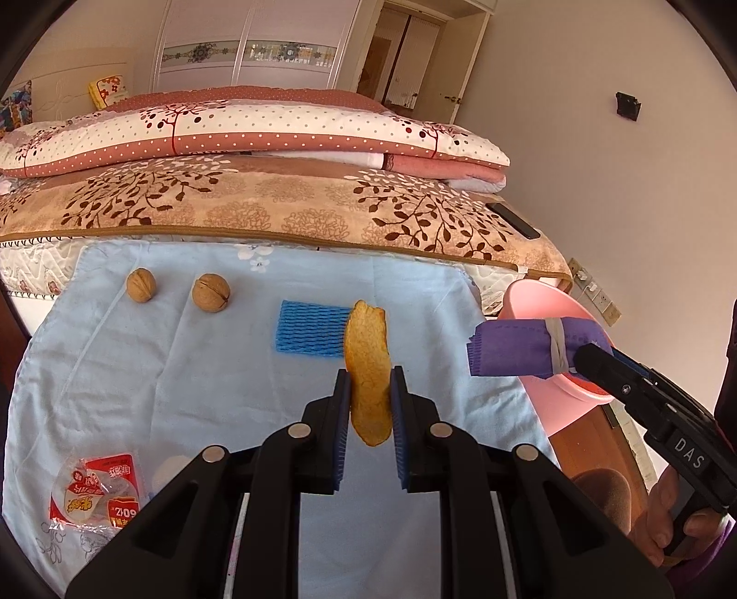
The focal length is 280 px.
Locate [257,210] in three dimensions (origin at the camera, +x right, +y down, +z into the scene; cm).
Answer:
(-17.1, -14.2, 39.4)

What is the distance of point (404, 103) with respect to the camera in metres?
2.880

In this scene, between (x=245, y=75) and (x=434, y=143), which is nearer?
(x=434, y=143)

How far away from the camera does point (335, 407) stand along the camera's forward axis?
0.092 metres

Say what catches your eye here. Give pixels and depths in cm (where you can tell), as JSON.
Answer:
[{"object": "red snack wrapper", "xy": [94, 488]}, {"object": "mask", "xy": [520, 347], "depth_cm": 14.0}, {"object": "blue foam net", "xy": [308, 333]}, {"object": "blue cloth", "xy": [184, 368], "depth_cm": 19.1}, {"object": "orange peel", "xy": [367, 363], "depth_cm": 12.6}]

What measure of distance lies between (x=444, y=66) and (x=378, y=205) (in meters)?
2.939

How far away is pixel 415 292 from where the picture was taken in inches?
13.34

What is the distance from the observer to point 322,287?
12.05 inches

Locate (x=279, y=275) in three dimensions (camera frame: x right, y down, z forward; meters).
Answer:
(-0.098, -0.031, 0.298)

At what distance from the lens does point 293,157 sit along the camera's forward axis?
562mm

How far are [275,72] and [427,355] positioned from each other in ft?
8.556

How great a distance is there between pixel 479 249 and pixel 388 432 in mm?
478

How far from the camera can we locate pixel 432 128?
57.8 cm

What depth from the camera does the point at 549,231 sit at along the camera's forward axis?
1378 mm

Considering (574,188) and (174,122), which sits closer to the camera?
(174,122)

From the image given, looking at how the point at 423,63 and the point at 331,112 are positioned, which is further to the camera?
the point at 423,63

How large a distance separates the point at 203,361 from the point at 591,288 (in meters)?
1.521

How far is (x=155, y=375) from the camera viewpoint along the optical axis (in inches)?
6.94
